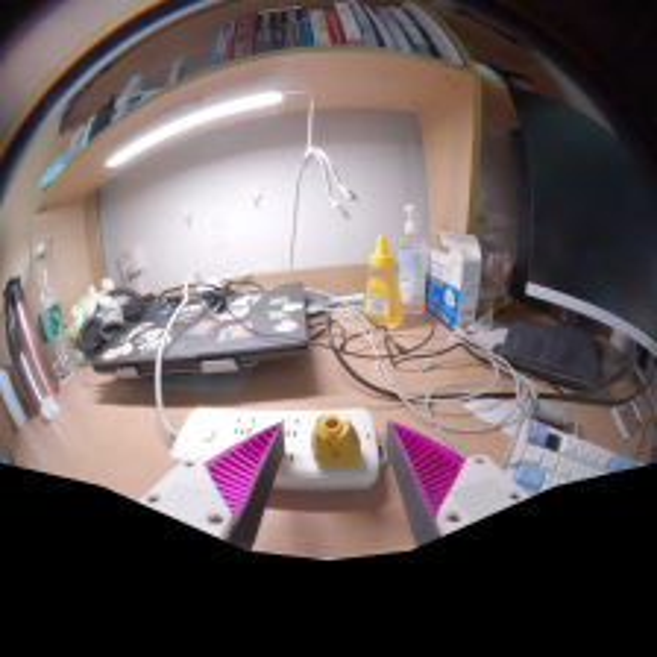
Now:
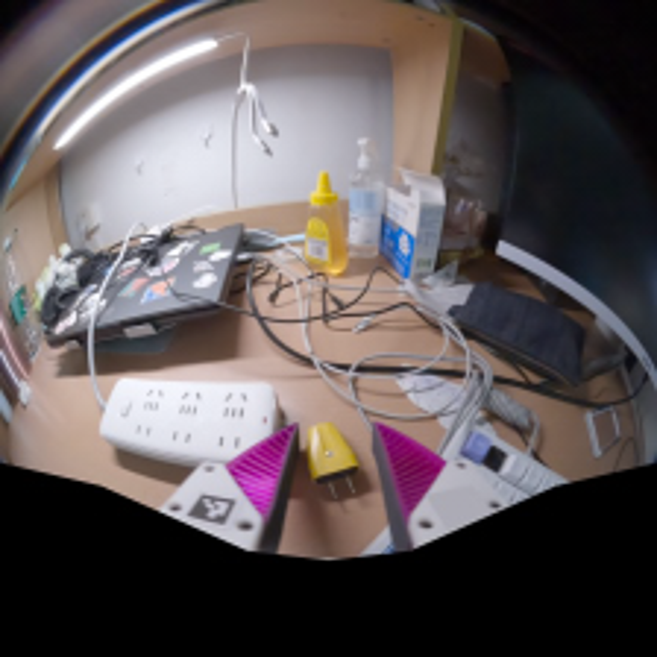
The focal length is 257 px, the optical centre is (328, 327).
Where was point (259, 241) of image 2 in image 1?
[318, 300]
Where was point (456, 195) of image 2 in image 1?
[487, 250]
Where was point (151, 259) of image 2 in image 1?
[219, 305]
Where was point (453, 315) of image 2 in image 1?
[497, 352]
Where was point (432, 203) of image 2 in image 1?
[471, 259]
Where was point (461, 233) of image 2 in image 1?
[493, 283]
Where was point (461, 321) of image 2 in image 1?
[505, 354]
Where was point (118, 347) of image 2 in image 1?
[181, 383]
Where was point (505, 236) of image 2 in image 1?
[531, 277]
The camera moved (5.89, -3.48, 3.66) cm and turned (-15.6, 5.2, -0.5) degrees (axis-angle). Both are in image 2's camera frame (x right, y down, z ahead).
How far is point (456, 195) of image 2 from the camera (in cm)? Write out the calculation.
In image 1: (487, 250)
Lens distortion: too large to triangulate
Depth ≈ 33.3 cm
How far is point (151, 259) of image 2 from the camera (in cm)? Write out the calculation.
In image 1: (219, 305)
Lens distortion: too large to triangulate
Depth ≈ 30.0 cm
